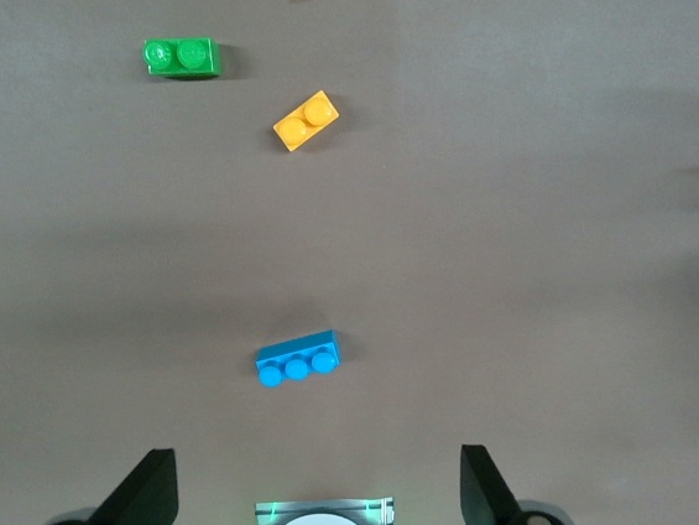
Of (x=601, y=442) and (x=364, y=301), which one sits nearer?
(x=364, y=301)

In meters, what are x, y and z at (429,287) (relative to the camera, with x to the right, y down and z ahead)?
(0.098, 0.031, 0.585)

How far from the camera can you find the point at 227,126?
0.522m

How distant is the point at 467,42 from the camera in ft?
1.671

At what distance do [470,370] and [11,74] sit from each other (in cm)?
62.0

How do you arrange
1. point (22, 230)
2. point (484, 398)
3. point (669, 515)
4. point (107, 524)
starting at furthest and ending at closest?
point (669, 515)
point (484, 398)
point (22, 230)
point (107, 524)

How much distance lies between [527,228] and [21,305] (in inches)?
23.97

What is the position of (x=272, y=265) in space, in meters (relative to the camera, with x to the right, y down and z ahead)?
(-0.091, 0.004, 0.568)

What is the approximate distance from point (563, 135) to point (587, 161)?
4.3 centimetres

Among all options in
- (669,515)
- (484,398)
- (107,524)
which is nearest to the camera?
(107,524)

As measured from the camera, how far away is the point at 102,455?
2.063ft

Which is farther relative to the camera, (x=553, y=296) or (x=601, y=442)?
(x=601, y=442)

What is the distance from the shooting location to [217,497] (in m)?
0.658

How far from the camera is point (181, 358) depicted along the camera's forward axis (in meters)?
0.595

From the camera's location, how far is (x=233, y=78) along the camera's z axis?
0.509 m

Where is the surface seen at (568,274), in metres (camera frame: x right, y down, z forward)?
(0.270, 0.015, 0.588)

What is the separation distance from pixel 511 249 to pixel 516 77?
0.193m

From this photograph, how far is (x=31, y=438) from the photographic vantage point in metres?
0.617

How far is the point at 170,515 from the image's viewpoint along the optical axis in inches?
5.61

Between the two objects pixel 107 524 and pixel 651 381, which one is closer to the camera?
pixel 107 524

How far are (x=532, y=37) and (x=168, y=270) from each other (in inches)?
18.88

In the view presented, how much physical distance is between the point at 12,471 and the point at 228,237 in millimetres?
442

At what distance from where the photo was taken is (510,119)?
1.751 ft
